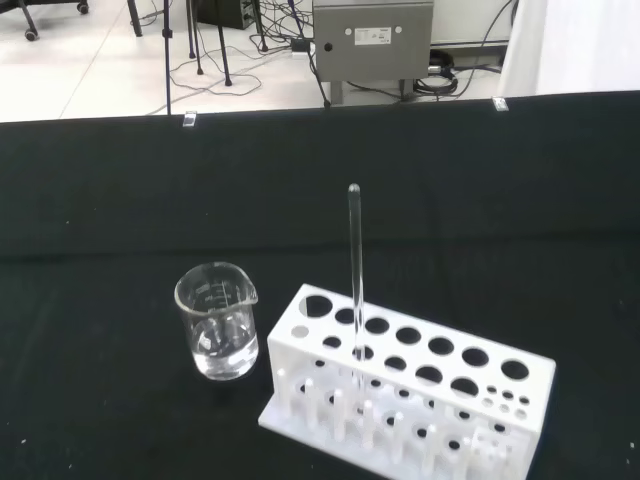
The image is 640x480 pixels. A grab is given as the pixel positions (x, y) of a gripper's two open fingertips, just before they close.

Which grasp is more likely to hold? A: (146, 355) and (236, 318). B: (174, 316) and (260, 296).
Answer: B

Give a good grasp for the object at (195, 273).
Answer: [[170, 320], [265, 297]]

